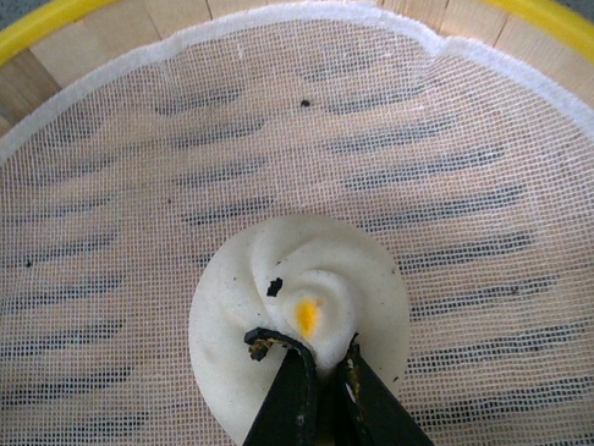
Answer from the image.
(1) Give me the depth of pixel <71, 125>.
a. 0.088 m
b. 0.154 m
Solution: b.
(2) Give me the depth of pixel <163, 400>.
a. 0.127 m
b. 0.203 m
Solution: a.
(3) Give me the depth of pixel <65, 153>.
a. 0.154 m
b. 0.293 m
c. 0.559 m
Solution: a.
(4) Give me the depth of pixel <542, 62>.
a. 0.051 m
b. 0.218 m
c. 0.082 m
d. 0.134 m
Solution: d.
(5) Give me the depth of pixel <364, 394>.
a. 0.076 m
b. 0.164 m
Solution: a.
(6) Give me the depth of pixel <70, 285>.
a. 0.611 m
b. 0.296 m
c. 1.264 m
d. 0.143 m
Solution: d.
